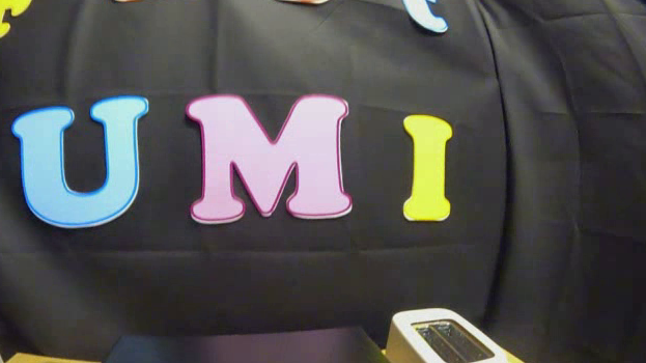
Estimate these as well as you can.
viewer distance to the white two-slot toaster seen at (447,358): 0.38 metres
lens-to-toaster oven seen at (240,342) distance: 0.35 metres
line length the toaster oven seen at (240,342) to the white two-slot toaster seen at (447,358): 0.28 metres
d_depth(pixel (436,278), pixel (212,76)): 0.17 metres
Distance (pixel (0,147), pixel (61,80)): 0.23 metres
